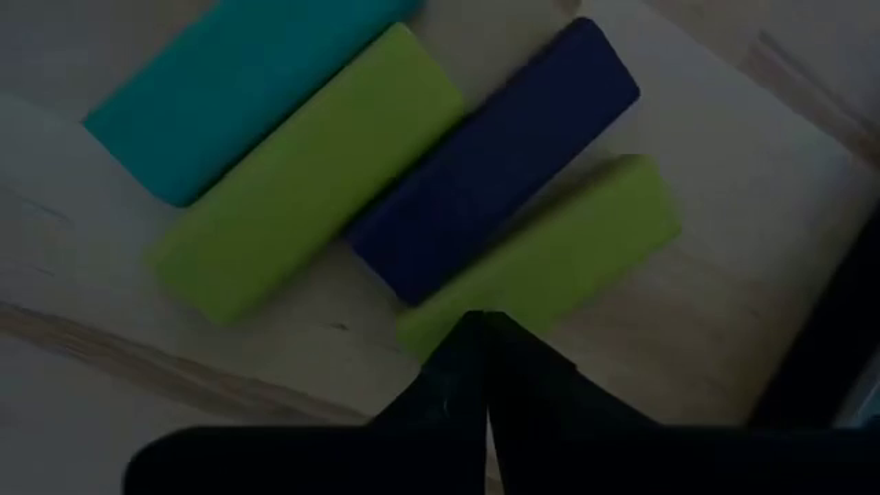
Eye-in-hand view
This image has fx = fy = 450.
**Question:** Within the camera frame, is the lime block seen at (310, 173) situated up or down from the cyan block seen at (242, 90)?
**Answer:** down

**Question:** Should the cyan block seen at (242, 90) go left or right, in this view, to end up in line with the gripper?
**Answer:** right

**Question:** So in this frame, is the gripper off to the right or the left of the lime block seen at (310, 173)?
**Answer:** right

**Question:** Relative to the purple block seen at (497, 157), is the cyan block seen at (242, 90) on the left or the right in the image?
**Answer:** left

